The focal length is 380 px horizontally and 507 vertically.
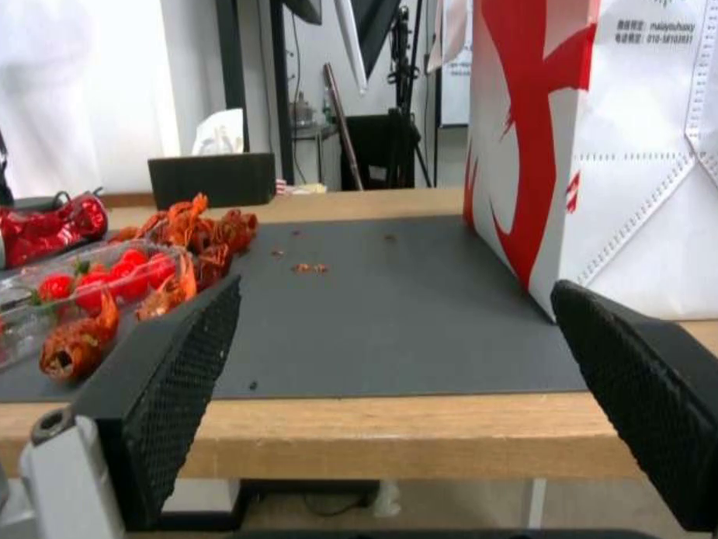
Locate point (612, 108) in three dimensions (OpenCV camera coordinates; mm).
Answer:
(174, -83, 254)

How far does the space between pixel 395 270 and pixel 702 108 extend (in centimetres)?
26.7

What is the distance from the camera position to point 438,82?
2543 mm

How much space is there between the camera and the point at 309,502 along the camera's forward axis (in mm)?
1187

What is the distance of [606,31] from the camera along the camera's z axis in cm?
24.3

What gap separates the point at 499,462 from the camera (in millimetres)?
201

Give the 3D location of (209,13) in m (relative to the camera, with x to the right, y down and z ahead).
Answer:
(-0.383, -0.495, 0.971)

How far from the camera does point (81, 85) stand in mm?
834

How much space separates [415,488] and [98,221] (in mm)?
1044

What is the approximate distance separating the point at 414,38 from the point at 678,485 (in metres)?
2.224

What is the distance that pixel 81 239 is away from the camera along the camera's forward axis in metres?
0.550

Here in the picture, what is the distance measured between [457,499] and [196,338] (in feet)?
4.125

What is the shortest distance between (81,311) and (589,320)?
0.362 meters

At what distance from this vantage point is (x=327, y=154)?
8.099ft

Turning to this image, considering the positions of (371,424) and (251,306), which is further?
(251,306)

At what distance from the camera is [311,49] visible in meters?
2.858

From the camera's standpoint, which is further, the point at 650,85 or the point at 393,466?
the point at 650,85

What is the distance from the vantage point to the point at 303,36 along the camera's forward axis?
9.294 ft

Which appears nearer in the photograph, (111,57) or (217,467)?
(217,467)

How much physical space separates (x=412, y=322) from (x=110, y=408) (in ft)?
0.848

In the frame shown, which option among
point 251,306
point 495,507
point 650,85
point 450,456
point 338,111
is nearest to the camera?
point 450,456

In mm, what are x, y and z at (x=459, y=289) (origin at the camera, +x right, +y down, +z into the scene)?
(97, 14, 357)

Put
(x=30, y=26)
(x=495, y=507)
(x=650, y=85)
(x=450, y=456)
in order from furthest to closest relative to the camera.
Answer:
1. (x=495, y=507)
2. (x=30, y=26)
3. (x=650, y=85)
4. (x=450, y=456)
